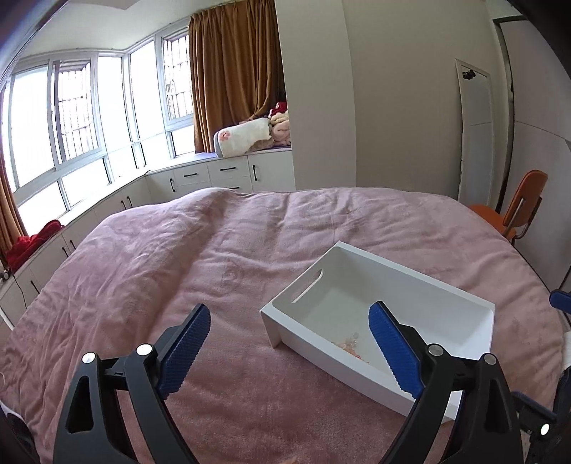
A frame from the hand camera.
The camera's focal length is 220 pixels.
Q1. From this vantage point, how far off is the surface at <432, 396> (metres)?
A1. The range from the camera to the surface at <432, 396> is 0.05 metres.

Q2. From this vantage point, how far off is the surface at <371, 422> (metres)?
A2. The range from the camera to the surface at <371, 422> is 0.20 metres.

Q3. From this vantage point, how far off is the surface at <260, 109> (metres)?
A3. The range from the camera to the surface at <260, 109> is 1.61 metres.

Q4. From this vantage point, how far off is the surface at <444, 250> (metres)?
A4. The range from the camera to the surface at <444, 250> is 0.44 metres.

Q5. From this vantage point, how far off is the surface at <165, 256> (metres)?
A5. The range from the camera to the surface at <165, 256> is 0.46 metres.

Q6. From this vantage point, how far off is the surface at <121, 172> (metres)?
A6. The range from the camera to the surface at <121, 172> is 1.96 metres.

